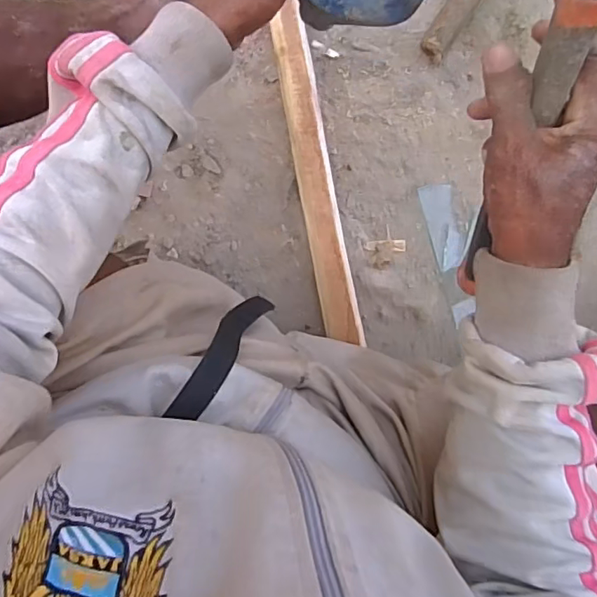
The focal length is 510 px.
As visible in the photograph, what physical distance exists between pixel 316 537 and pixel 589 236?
26.87 inches

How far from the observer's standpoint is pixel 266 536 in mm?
217

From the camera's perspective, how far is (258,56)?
65.3 cm

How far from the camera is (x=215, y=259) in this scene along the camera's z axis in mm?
687

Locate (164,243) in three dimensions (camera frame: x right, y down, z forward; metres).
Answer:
(-0.179, -0.080, 0.681)

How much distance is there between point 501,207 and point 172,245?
481mm

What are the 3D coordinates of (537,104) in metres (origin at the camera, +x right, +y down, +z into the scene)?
(0.136, -0.112, 0.279)

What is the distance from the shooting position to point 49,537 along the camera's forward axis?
8.35 inches

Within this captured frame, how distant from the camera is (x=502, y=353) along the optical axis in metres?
0.32

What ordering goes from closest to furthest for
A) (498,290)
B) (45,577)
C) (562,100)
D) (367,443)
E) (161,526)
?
(45,577), (161,526), (562,100), (498,290), (367,443)

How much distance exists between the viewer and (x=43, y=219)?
276 mm

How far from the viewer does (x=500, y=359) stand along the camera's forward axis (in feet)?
1.04

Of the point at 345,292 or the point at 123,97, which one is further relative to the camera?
the point at 345,292

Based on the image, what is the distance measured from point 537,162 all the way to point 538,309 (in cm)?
8.5

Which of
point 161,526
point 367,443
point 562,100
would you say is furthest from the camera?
point 367,443

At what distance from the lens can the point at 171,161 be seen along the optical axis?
668 mm

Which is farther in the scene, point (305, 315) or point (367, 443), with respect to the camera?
point (305, 315)

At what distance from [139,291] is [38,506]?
0.25 meters

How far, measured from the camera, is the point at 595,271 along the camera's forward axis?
746mm

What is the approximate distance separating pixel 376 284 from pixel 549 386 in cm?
39.8

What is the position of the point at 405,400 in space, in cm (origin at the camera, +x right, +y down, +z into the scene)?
(9.9, 8.9, 50.4)

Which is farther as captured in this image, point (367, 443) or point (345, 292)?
point (345, 292)

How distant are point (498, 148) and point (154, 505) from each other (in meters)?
0.26
